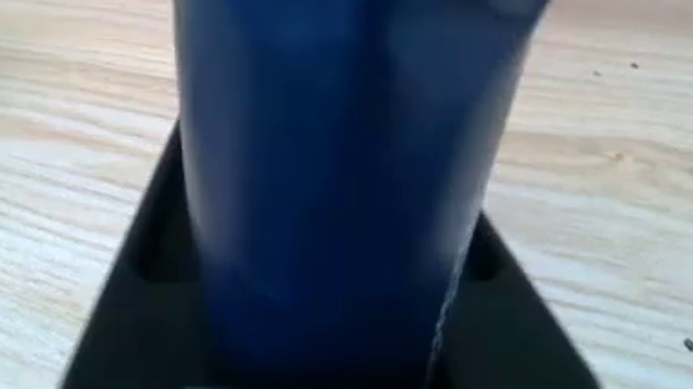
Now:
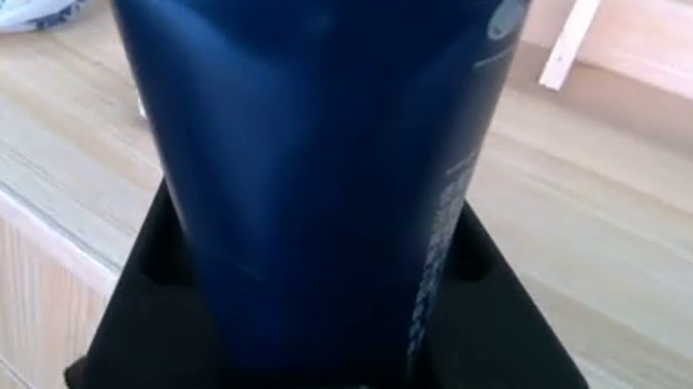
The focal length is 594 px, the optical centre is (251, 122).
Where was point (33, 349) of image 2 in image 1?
out of view
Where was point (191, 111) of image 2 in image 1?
on the gripper
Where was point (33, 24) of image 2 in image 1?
out of view
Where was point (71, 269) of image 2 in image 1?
out of view
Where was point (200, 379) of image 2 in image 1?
on the gripper
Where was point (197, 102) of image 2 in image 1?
on the gripper
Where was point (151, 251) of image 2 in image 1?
on the gripper
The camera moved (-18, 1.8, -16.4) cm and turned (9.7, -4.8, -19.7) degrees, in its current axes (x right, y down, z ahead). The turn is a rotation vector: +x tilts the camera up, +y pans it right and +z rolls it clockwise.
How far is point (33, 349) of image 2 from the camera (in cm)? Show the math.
Match in image 1: out of view, so can't triangulate
Estimated depth: about 34.3 cm
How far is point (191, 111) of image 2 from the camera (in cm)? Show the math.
Match in image 1: it moves with the camera, so can't triangulate
Estimated depth: about 5.2 cm
